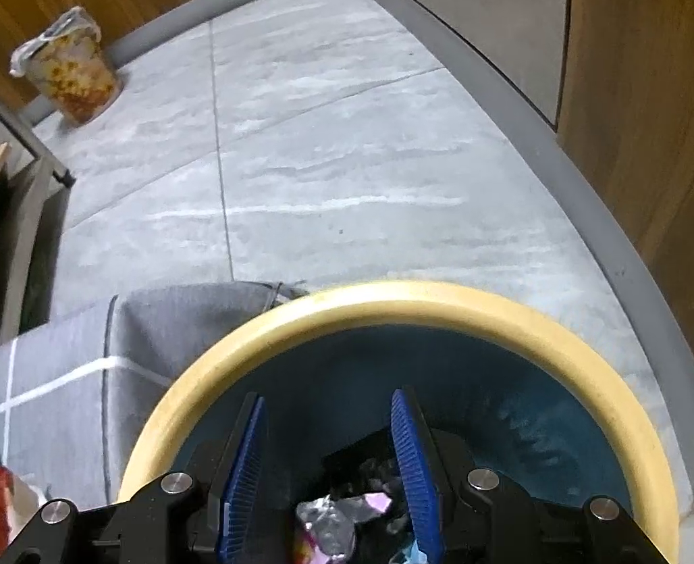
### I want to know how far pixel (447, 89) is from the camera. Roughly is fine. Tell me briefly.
The depth is 66 cm.

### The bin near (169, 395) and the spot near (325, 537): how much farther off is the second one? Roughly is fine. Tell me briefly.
Close to 9 cm.

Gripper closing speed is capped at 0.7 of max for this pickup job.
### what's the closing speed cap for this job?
0.7 of max

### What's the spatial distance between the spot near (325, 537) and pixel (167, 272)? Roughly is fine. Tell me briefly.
~47 cm

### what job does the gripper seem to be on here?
It seems to be putting trash into a bin or taking it out.

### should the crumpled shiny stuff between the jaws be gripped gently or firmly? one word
Gently

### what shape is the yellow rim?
It's round, like a ring.

